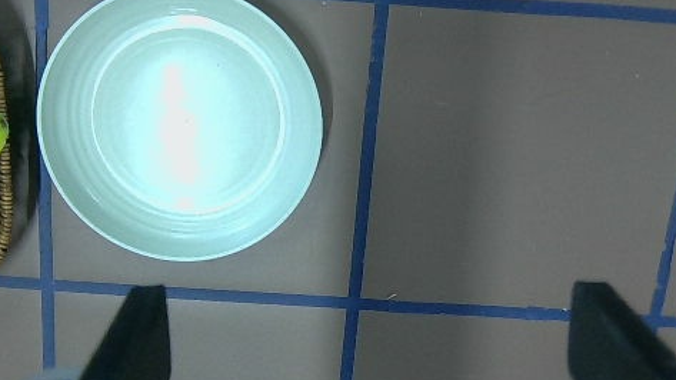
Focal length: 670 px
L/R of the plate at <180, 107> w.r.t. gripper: left
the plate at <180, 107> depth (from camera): 48 cm
